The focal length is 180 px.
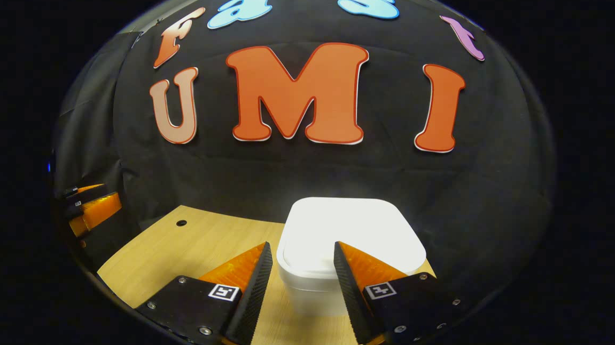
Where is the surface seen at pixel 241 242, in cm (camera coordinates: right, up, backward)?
(-22.7, -27.6, -51.7)

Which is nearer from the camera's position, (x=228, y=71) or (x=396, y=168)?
(x=228, y=71)

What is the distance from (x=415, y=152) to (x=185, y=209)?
980 mm

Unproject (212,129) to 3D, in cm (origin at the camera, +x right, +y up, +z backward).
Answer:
(-28.0, 14.5, -43.9)

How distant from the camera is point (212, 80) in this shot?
0.351m

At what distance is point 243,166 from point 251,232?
0.286 metres

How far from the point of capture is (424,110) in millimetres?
347

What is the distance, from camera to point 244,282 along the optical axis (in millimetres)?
78

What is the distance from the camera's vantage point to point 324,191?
0.523 metres

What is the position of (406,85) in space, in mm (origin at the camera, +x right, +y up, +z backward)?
(249, 244, -321)

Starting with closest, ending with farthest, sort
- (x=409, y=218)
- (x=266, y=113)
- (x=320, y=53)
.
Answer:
(x=320, y=53)
(x=266, y=113)
(x=409, y=218)

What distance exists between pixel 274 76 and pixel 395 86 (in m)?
0.293

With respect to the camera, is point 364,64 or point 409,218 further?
point 409,218

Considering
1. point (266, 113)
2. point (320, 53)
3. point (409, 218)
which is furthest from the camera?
point (409, 218)

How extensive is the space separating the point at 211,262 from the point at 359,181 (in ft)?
1.757

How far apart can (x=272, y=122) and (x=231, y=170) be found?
0.774ft

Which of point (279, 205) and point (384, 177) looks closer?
point (384, 177)

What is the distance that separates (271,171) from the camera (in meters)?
0.504

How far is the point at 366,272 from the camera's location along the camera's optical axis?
9.0 centimetres

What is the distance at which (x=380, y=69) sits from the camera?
310 mm

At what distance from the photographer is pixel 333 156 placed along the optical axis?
0.454 m

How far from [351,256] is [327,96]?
1.211 feet

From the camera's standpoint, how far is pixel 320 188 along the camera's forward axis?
518 millimetres
